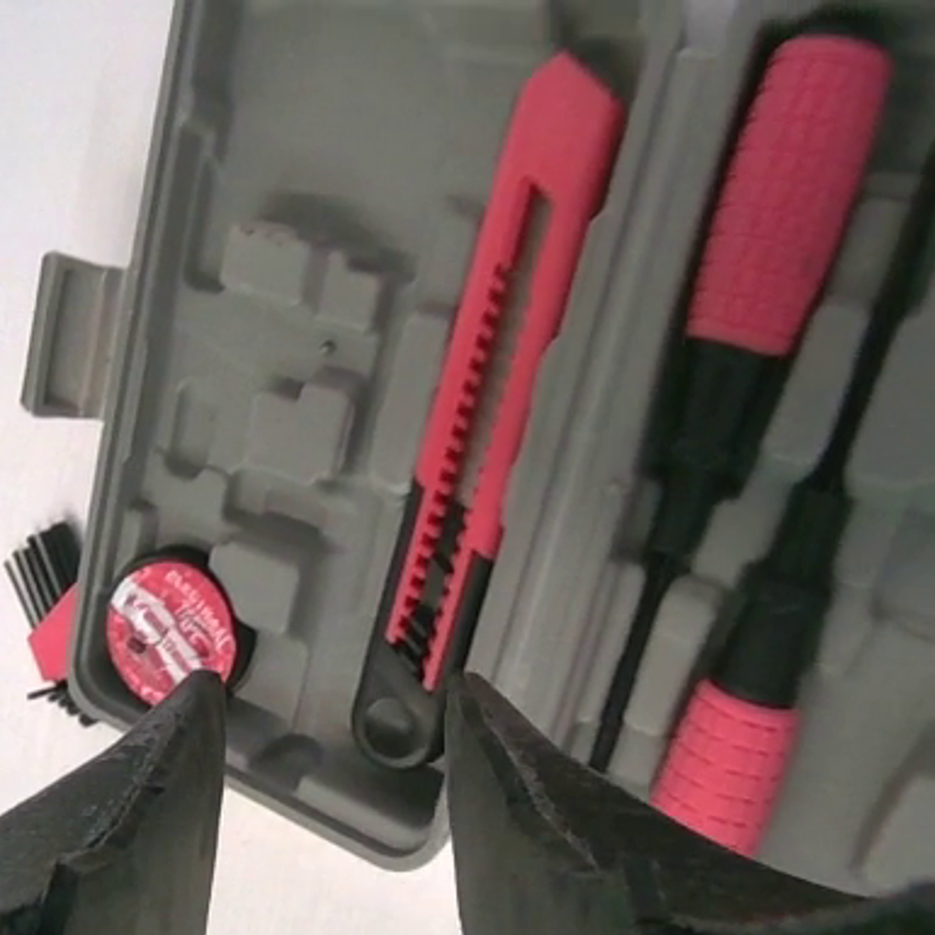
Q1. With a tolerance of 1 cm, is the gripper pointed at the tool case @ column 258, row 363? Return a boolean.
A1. False

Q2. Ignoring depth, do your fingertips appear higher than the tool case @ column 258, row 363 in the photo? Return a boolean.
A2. False

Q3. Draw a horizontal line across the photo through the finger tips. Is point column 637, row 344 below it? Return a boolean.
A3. False

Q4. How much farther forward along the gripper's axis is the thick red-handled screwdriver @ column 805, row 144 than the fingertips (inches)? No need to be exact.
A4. 3 in

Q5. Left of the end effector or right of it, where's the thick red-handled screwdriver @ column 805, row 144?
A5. Right

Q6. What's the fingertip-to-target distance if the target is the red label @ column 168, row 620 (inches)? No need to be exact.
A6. 4 in

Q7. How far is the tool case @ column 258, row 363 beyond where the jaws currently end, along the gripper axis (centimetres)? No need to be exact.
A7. 11 cm

